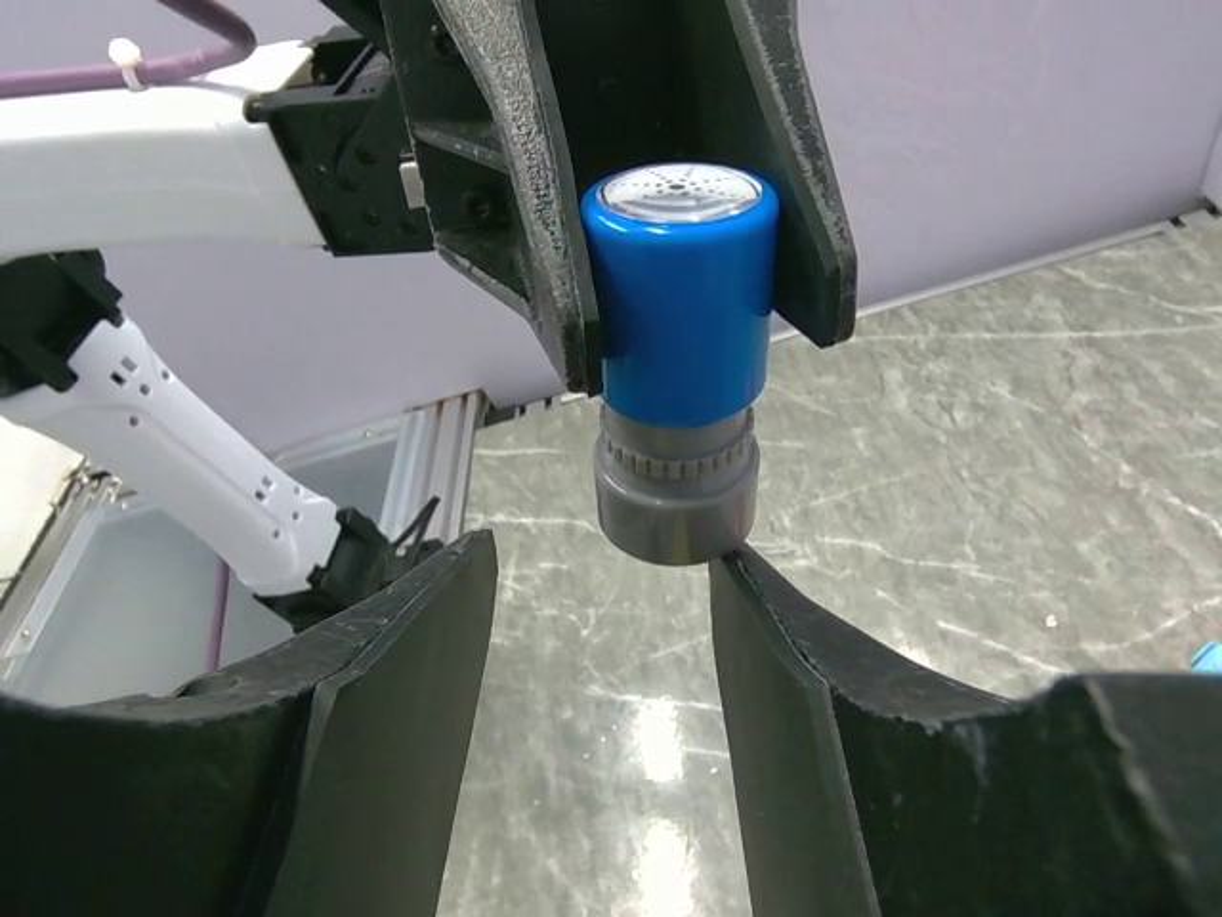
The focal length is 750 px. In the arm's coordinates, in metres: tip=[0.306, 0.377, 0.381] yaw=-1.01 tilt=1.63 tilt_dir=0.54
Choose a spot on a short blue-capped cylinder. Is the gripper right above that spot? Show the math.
Short blue-capped cylinder: at (680, 234)
Going straight down, the gripper lands: below the picture
Offset right in the picture: about 0.034 m
Offset up in the picture: about -0.002 m
Picture right, in the arm's axes = (cos(yaw), sin(yaw)) = (cos(-1.01), sin(-1.01)) = (0.532, -0.847)
Picture up, in the arm's axes = (-sin(yaw), cos(yaw)) = (0.847, 0.532)
Move = offset right * picture right + offset up * picture up = 0.034 * (0.532, -0.847) + (-0.002) * (0.847, 0.532) = (0.016, -0.030) m
Goal = tip + move = (0.306, 0.377) + (0.016, -0.030) = (0.322, 0.347) m
Distance to move = sqrt(0.016^2 + (-0.030)^2) = 0.034 m
Lined up (within 0.02 m)? 0.034 >= 0.02, so no
